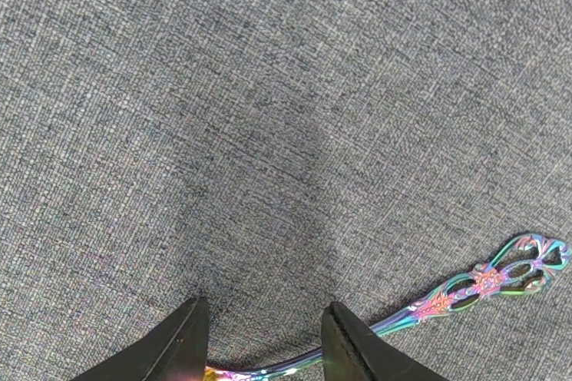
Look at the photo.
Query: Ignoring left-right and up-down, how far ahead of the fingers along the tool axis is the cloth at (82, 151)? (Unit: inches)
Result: 0.9 inches
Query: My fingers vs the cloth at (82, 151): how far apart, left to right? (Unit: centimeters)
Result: 4.9 centimeters left
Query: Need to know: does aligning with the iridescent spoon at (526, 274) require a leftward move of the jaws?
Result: No
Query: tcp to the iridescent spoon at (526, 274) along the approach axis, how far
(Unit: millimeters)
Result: 13 millimeters
